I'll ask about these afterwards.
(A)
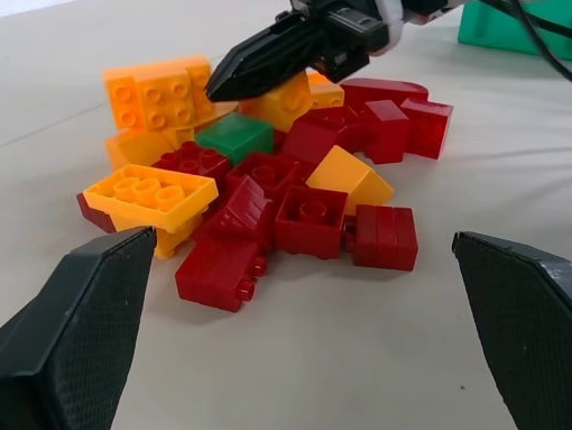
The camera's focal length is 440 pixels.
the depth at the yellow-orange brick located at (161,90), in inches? ~9.1 in.
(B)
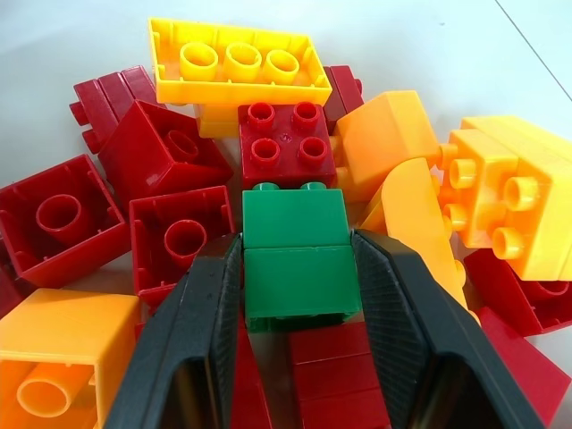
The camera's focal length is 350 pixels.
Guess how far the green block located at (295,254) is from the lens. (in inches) ~3.9 in.
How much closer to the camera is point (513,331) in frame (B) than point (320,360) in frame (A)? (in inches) 2.1 in.
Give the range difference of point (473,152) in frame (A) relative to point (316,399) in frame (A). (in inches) ~5.4 in.
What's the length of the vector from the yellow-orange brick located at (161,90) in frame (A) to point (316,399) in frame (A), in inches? ~6.7 in.
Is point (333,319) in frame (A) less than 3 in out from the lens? No.
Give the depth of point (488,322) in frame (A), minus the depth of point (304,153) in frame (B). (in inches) -0.9 in.
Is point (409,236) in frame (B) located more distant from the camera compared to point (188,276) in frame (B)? Yes.
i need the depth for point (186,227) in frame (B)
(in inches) ~4.2 in.
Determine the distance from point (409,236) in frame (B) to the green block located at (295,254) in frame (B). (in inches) ~1.3 in.
